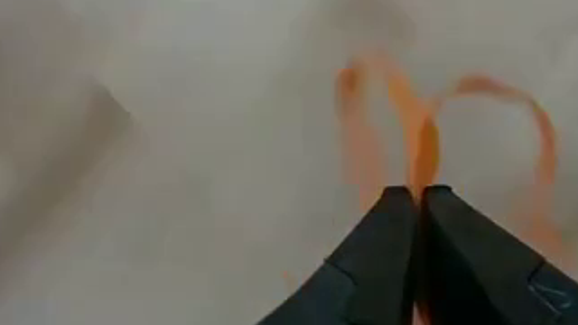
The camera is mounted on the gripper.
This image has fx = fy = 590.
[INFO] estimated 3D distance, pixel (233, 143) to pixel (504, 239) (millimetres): 145
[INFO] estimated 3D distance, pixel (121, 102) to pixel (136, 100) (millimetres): 6
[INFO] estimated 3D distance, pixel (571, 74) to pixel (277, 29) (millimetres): 102
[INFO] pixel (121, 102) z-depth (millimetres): 233
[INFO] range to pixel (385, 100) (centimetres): 19.5
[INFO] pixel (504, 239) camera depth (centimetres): 8.0
